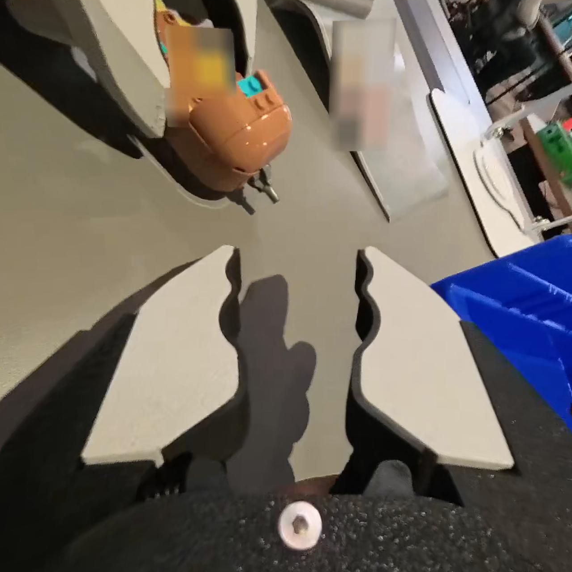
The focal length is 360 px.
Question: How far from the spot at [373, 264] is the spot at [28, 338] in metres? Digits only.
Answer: 0.109

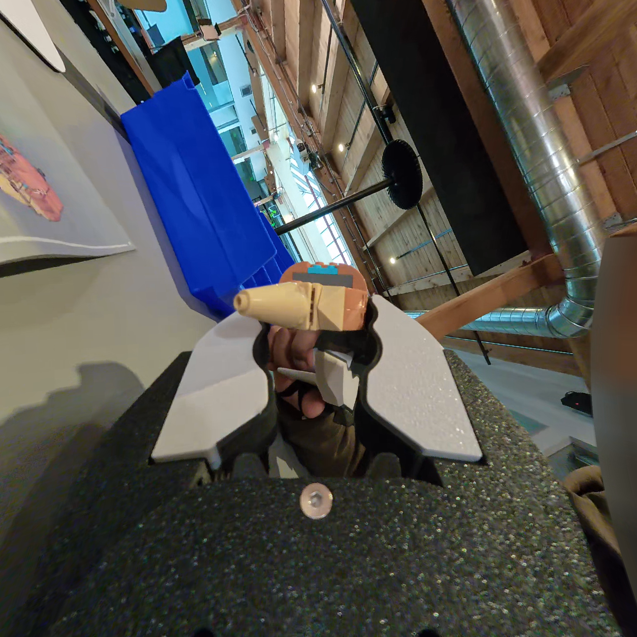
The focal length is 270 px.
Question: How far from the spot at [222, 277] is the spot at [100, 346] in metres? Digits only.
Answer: 0.165

